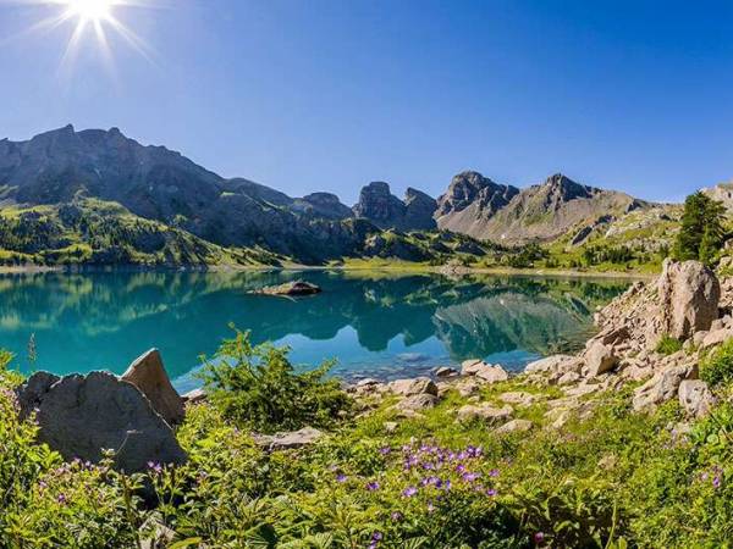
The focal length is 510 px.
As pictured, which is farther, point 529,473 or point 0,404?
point 529,473

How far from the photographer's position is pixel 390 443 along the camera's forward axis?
16.4 metres

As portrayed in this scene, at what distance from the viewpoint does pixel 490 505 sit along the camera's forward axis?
6559 mm

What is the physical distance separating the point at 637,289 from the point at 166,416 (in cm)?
5391

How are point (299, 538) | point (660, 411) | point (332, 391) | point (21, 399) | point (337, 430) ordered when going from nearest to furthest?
point (299, 538) → point (21, 399) → point (660, 411) → point (337, 430) → point (332, 391)

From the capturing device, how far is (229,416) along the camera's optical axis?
1966 centimetres

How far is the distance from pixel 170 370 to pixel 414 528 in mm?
38884

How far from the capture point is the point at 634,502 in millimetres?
8070

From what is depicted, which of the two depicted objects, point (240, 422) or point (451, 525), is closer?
point (451, 525)

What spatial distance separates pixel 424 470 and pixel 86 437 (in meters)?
8.52

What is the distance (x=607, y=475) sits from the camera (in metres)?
11.4

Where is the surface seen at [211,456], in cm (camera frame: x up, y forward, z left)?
(-291, 806, 246)

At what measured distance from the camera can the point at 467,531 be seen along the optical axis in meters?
6.33

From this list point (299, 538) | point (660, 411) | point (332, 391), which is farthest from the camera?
point (332, 391)

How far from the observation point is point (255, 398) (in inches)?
786

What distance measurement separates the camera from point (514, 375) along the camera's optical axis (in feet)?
105

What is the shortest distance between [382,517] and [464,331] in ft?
196

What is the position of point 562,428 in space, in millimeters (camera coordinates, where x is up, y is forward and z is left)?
(-4847, 15891, -6150)

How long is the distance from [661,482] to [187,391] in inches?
1224

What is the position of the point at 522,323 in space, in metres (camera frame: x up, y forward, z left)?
(-6.70, 68.56, -21.08)

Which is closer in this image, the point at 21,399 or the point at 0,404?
the point at 0,404

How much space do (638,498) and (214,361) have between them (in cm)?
3916

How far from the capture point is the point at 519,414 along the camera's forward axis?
63.1ft
